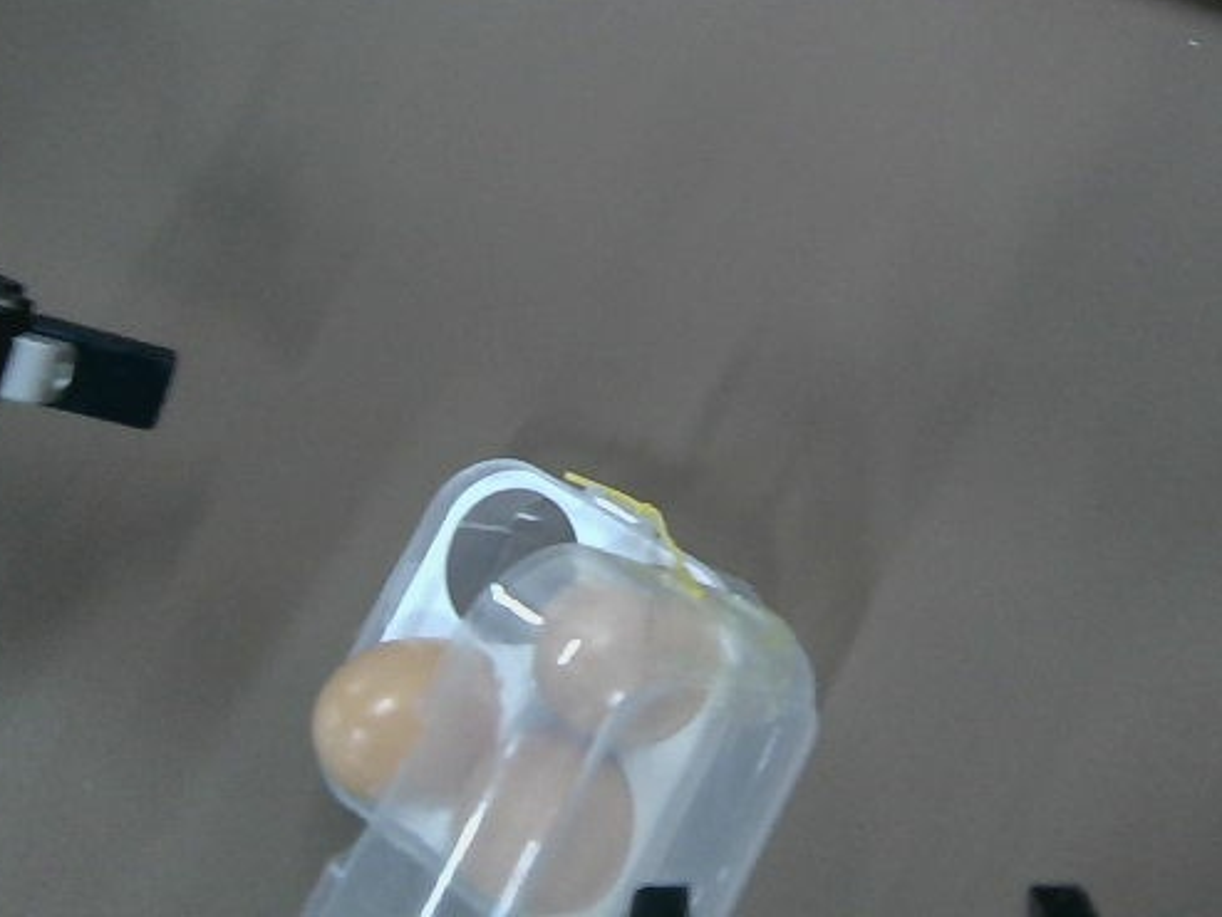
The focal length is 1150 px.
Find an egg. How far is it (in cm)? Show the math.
Location: (583, 841)
Edge pixels: (489, 800), (623, 863)
Apparent span = √((623 - 489)² + (863 - 800)²) = 148 px
Physical span ≈ 2.7 cm
Depth = focal length × physical span / apparent span = 1150 × 2.7 / 148 = 21.0 cm
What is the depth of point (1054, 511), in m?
0.304
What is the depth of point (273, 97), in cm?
43.6
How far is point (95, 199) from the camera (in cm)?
45.0
